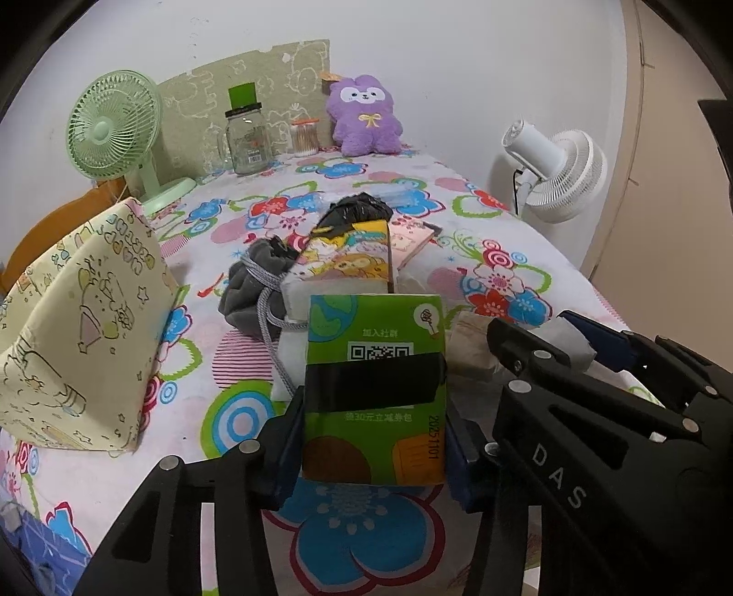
what is distance of the spot at pixel (x=414, y=544) to the camera
[A] 18.1 centimetres
[B] 8.8 centimetres
[C] 37.1 centimetres
B
Please report the distance between the lens and the spot at pixel (x=314, y=397).
[A] 14.2 centimetres
[B] 4.6 centimetres
[C] 6.7 centimetres
[D] 9.7 centimetres
D
Depth of the green tissue pack at pixel (x=375, y=389) from the viewer?
[A] 4.5 centimetres
[B] 9.7 centimetres
B
Calculate the distance from the green tissue pack at pixel (x=375, y=389) to the spot at pixel (x=345, y=214).
[A] 16.0 centimetres
[B] 32.4 centimetres
A
Determine the distance from the spot at pixel (x=175, y=464) to the spot at pixel (x=345, y=291).
[A] 9.7 centimetres
[B] 4.8 centimetres
A
How far away from the viewer does the spot at pixel (x=288, y=443) sit?
[A] 12.3 centimetres
[B] 8.0 centimetres
[C] 3.4 centimetres
[D] 5.2 centimetres
B
